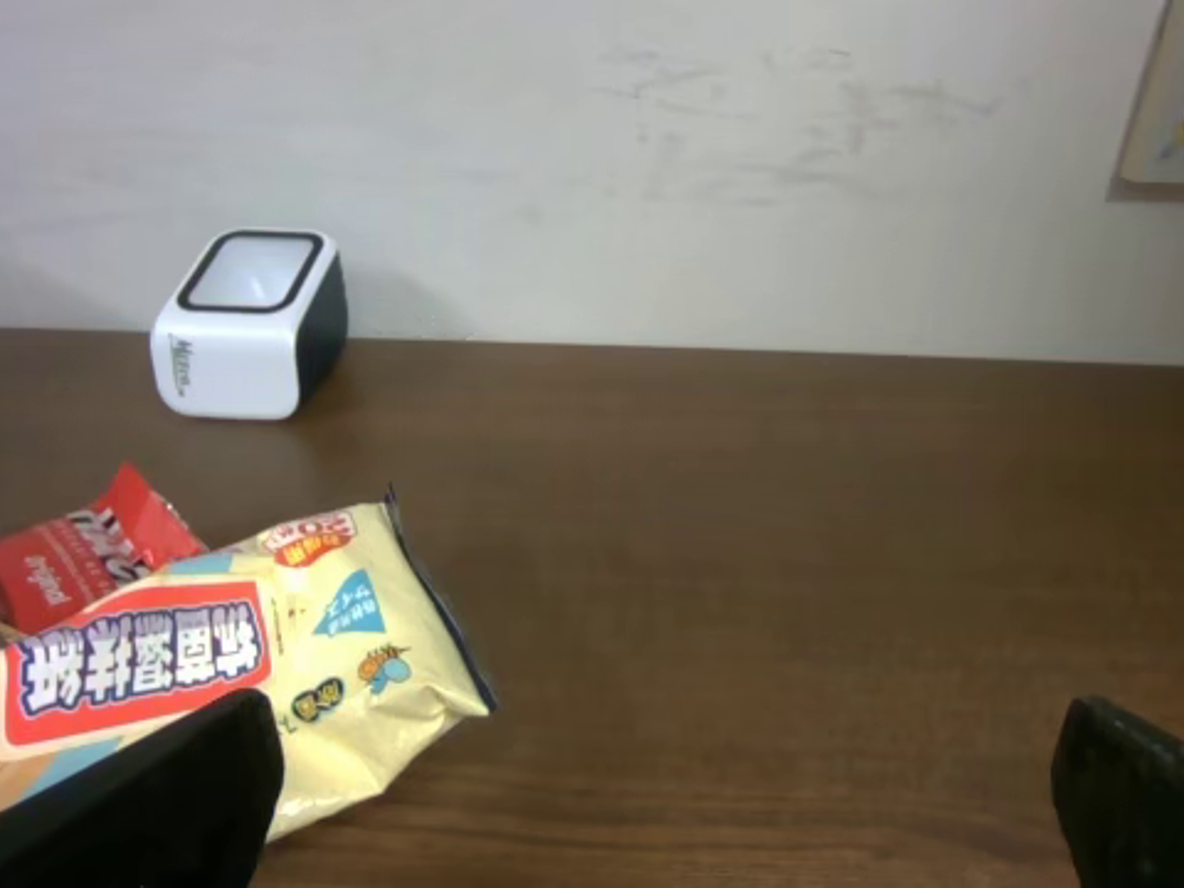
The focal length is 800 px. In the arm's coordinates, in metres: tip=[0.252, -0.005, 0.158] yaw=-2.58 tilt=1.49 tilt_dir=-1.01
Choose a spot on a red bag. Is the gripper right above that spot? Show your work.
Red bag: at (48, 568)
Where the gripper would land: below the image
Gap right in the image ~ -0.246 m
Gap up in the image ~ 0.184 m
Image right, in the arm's axes = (cos(yaw), sin(yaw)) = (cos(-2.58), sin(-2.58)) = (-0.846, -0.533)
Image up, in the arm's axes = (-sin(yaw), cos(yaw)) = (0.533, -0.846)
Move = gap right * image right + gap up * image up = -0.246 * (-0.846, -0.533) + 0.184 * (0.533, -0.846) = (0.306, -0.025) m
New position = tip + move = (0.252, -0.005) + (0.306, -0.025) = (0.558, -0.030) m
Length of the move = sqrt(0.306**2 + (-0.025)**2) = 0.307 m
Lined up (within 0.02 m)? 0.307 >= 0.02, so no
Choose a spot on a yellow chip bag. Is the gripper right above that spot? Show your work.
Yellow chip bag: at (302, 615)
Where the gripper would land: below the image
Gap right in the image ~ -0.130 m
Gap up in the image ~ 0.155 m
Image right, in the arm's axes = (cos(yaw), sin(yaw)) = (cos(-2.58), sin(-2.58)) = (-0.846, -0.533)
Image up, in the arm's axes = (-sin(yaw), cos(yaw)) = (0.533, -0.846)
Move = gap right * image right + gap up * image up = -0.130 * (-0.846, -0.533) + 0.155 * (0.533, -0.846) = (0.193, -0.062) m
New position = tip + move = (0.252, -0.005) + (0.193, -0.062) = (0.445, -0.067) m
Length of the move = sqrt(0.193**2 + (-0.062)**2) = 0.203 m
Lined up (within 0.02 m)? 0.203 >= 0.02, so no
